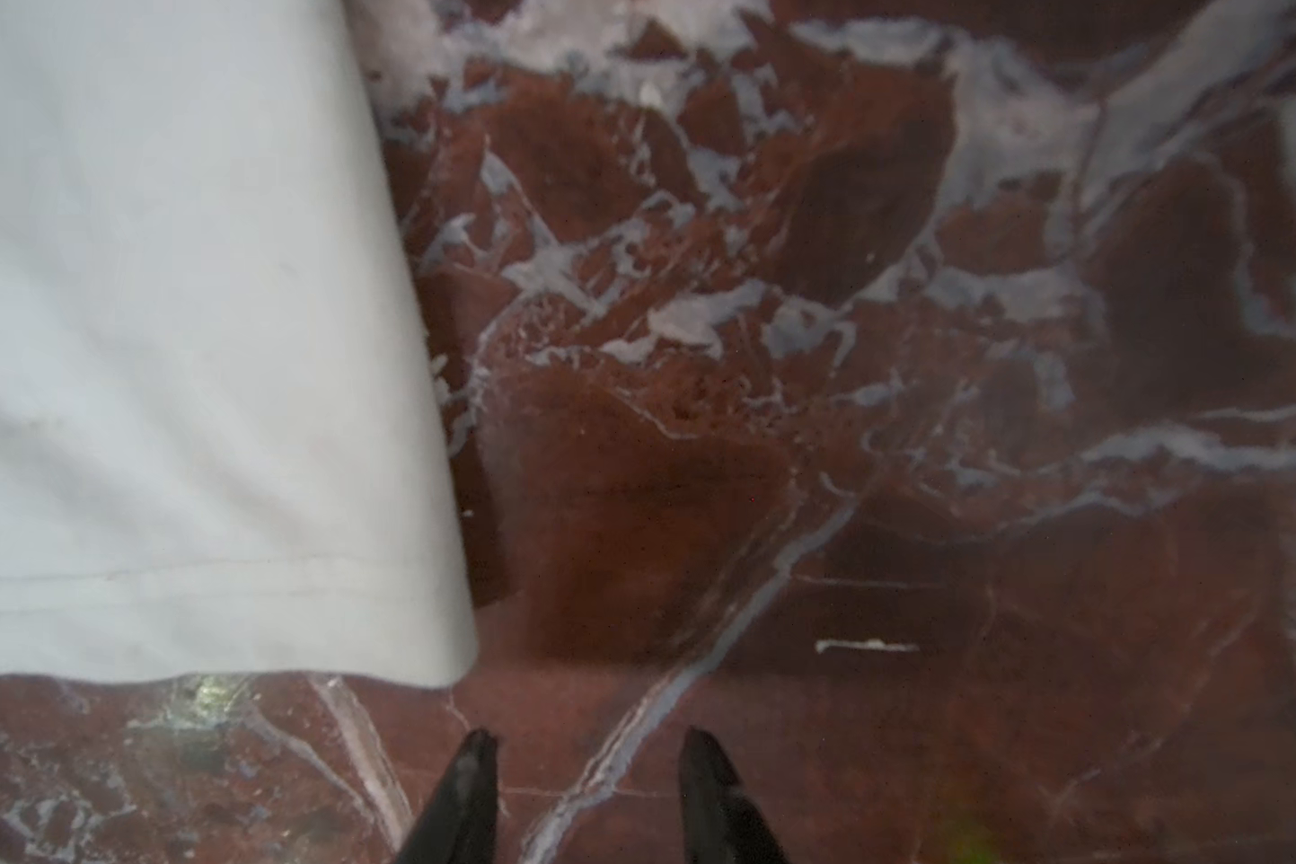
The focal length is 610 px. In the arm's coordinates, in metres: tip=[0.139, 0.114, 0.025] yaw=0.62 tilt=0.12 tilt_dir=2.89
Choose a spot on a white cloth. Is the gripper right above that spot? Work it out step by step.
White cloth: pixel (92, 433)
Where the gripper would land: (582, 664)
Gap right in the image ≈ -0.077 m
Gap up in the image ≈ 0.044 m
Image right, in the arm's axes = (cos(yaw), sin(yaw)) = (cos(0.62), sin(0.62)) = (0.814, 0.581)
Image up, in the arm's axes = (-sin(yaw), cos(yaw)) = (-0.581, 0.814)
Move = gap right × image right + gap up × image up = -0.077 × (0.814, 0.581) + 0.044 × (-0.581, 0.814) = (-0.088, -0.009) m
New position = tip + move = (0.139, 0.114) + (-0.088, -0.009) = (0.051, 0.105) m
Length of the move = √((-0.088)² + (-0.009)²) = 0.088 m
Lined up (within 0.02 m)? 0.088 ≥ 0.02, so no
